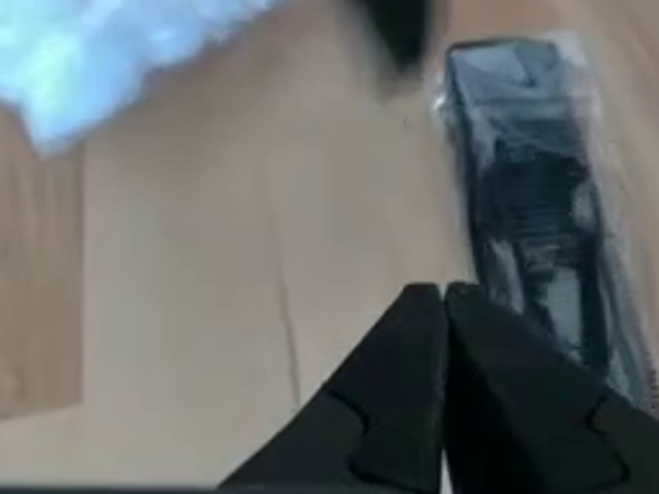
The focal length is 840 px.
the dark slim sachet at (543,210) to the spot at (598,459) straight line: 5 inches
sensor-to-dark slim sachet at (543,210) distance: 7 inches
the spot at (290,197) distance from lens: 8 inches
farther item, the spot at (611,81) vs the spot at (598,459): The spot at (611,81)
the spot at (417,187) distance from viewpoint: 7 inches
